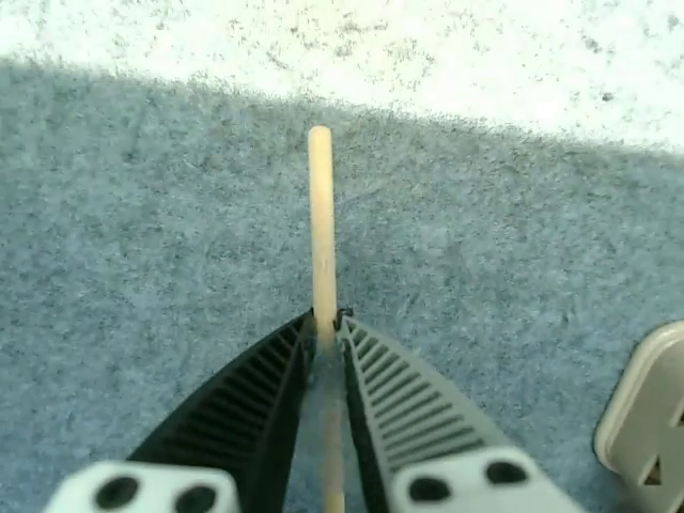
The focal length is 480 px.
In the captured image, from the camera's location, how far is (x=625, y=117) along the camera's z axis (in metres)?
0.161

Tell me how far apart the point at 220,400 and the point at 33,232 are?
4.94 inches

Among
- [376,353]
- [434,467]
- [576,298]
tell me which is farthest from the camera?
[576,298]

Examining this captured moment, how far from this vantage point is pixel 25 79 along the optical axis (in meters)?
0.159

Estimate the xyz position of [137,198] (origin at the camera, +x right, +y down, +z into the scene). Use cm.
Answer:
(-7.2, -2.1, 17.0)

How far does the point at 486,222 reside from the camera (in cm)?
17.3

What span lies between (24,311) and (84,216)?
0.157 ft

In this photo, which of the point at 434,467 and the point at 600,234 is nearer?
the point at 434,467

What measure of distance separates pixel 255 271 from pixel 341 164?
0.167 ft

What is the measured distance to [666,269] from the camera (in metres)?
0.177

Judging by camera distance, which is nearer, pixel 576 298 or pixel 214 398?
pixel 214 398

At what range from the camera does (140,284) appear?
0.594 ft

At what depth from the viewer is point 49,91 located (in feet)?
0.524

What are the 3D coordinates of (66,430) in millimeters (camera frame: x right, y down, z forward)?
(-115, 72, 202)

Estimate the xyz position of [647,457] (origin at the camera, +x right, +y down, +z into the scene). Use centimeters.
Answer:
(11.1, 7.3, 17.5)

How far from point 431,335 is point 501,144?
74mm

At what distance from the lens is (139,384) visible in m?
0.195

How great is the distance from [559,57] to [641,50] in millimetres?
26

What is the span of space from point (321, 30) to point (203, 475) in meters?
0.132

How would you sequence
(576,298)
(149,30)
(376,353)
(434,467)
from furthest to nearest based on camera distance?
(576,298), (149,30), (376,353), (434,467)

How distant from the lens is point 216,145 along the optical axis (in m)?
0.165

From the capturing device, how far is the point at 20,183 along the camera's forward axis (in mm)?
169
